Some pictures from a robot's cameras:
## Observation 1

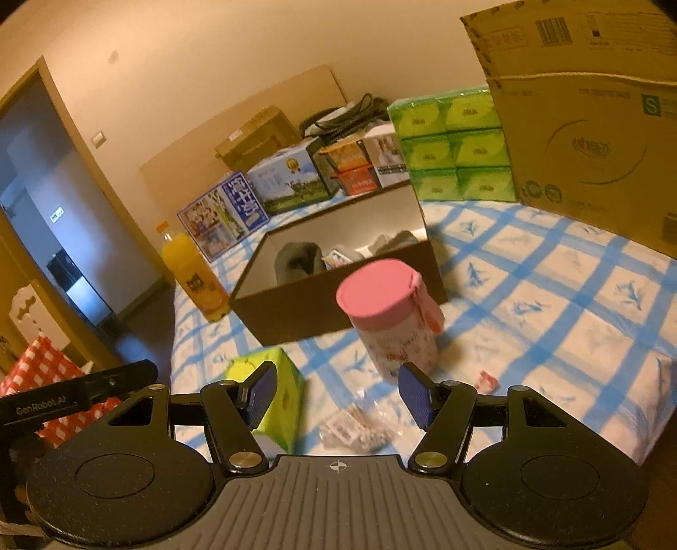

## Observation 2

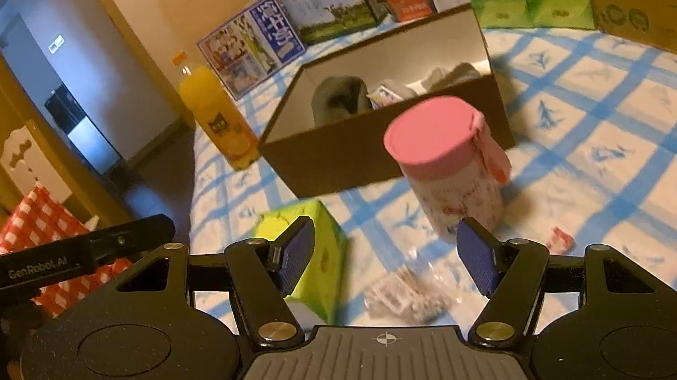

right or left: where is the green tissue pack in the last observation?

right

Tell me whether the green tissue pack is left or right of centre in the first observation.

right

